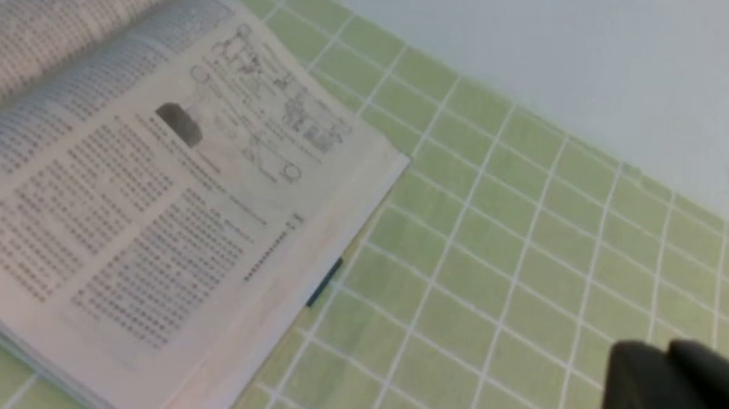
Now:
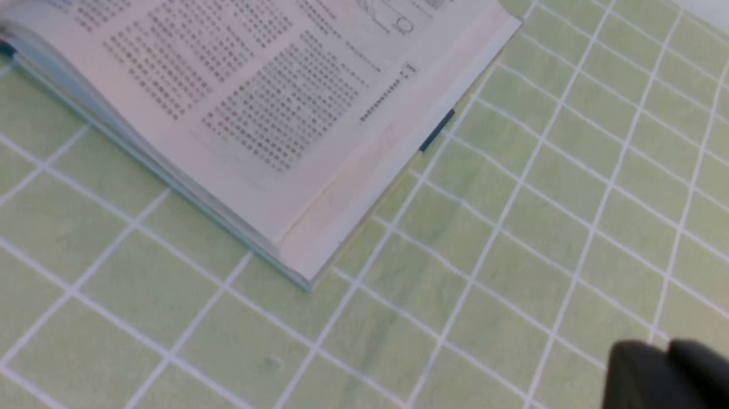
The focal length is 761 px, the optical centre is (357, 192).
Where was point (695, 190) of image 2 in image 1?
[583, 325]
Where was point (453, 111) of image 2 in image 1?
[342, 260]
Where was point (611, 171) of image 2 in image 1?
[500, 310]
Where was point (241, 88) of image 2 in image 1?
[115, 259]
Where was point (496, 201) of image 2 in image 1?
[385, 354]
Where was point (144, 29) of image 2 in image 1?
[10, 208]
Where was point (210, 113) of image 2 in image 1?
[81, 291]
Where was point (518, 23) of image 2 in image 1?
[407, 160]
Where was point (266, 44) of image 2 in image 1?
[144, 208]
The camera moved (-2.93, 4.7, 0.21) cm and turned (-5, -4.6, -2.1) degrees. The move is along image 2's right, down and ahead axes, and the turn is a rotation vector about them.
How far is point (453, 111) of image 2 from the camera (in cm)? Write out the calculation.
Match in image 1: (342, 260)
Lens distortion: small
Corrected for the turn = (342, 260) rotated by (5, 4.6, 2.1) degrees = (402, 194)
Disparity in y = 194 - 111 = 83 px
Pixels from centre = 194 - 192 = 2 px
Depth = (focal length * move down - pixels from centre * move ahead) / disparity = (761 * 4.7 - 2 * 0.21) / 83 = (3576.7 - 0.42) / 83 = 3576.28 / 83 = 43.1 cm
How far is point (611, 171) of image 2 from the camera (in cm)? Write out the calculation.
Match in image 1: (500, 310)
Lens distortion: small
Corrected for the turn = (500, 310) rotated by (5, 4.6, 2.1) degrees = (559, 251)
Disparity in y = 251 - 171 = 80 px
Pixels from centre = 251 - 192 = 59 px
Depth = (focal length * move down - pixels from centre * move ahead) / disparity = (761 * 4.7 - 59 * 0.21) / 80 = (3576.7 - 12.39) / 80 = 3564.31 / 80 = 44.6 cm
